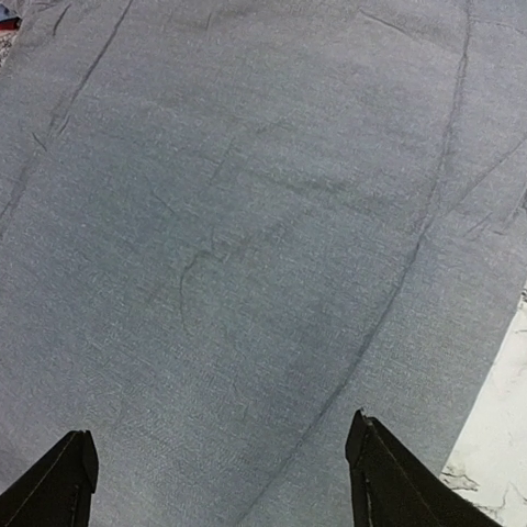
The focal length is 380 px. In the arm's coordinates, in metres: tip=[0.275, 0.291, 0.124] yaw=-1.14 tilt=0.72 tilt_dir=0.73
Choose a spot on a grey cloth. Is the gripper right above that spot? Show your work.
Grey cloth: pixel (244, 222)
Spot straight below the gripper: (261, 397)
Gap right in the picture ≈ -0.007 m
Gap up in the picture ≈ 0.099 m
Picture right, in the arm's axes = (cos(yaw), sin(yaw)) = (cos(-1.14), sin(-1.14)) = (0.418, -0.909)
Picture up, in the arm's axes = (-sin(yaw), cos(yaw)) = (0.909, 0.418)
Move = gap right × picture right + gap up × picture up = -0.007 × (0.418, -0.909) + 0.099 × (0.909, 0.418) = (0.087, 0.048) m
Target = tip + move = (0.275, 0.291) + (0.087, 0.048) = (0.362, 0.339) m
Distance to move = √(0.087² + 0.048²) = 0.099 m
Lined up (within 0.02 m)? 0.099 ≥ 0.02, so no
